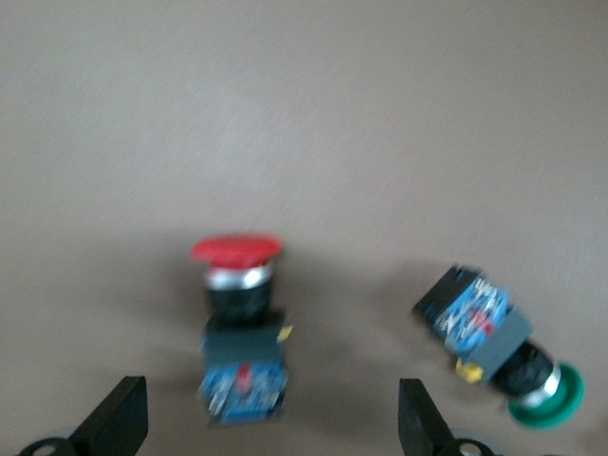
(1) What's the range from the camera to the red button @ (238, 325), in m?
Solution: 0.186
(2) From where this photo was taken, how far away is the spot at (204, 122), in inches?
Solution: 7.8
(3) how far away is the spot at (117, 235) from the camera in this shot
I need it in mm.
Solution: 197
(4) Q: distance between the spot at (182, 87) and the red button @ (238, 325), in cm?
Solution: 11.2
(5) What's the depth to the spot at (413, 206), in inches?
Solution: 8.4
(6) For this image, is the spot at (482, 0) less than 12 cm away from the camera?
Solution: no
